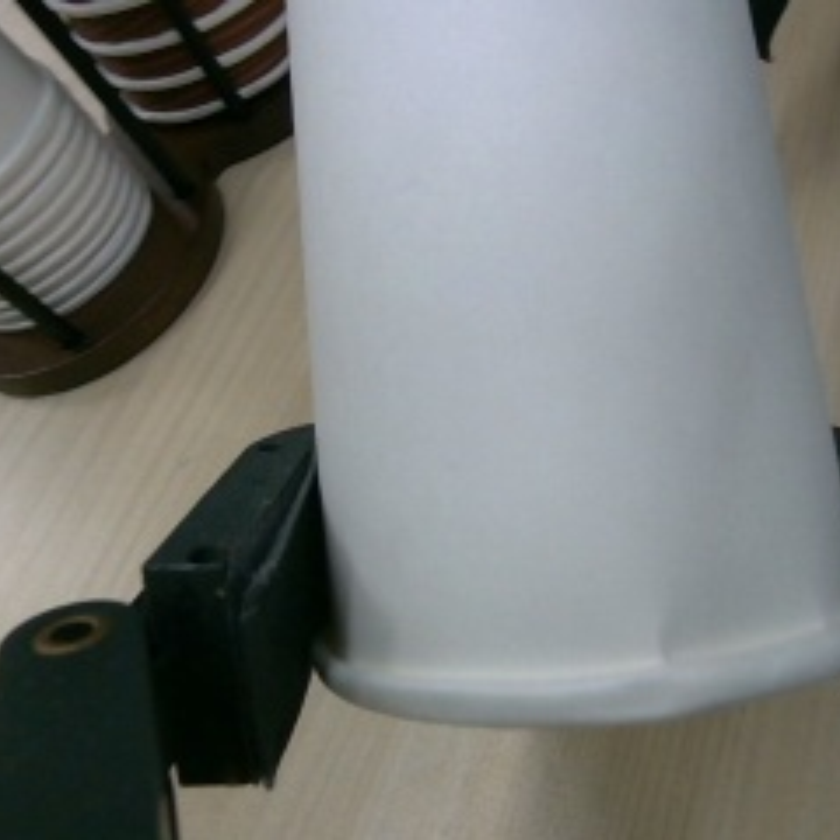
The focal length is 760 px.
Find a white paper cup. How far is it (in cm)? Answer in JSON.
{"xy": [593, 544], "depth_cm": 6.2}
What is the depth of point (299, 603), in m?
0.07
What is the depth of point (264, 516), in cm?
7.0
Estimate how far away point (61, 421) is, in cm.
23.6
